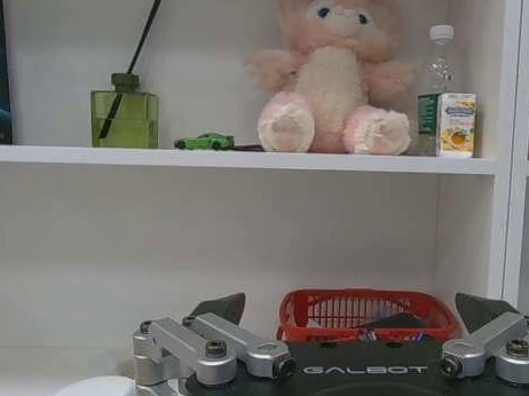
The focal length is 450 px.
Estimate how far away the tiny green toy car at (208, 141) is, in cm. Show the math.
Physical span ≈ 7.9 cm
Edge pixels: (174, 141), (234, 141)
Span in the image = 234 - 174 = 60 px
Distance from the camera = focal length * physical span / span in the image = 450 * 7.9 / 60 = 59.2 cm
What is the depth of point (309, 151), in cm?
62.9
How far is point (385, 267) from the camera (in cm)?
77.7
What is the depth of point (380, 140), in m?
0.556
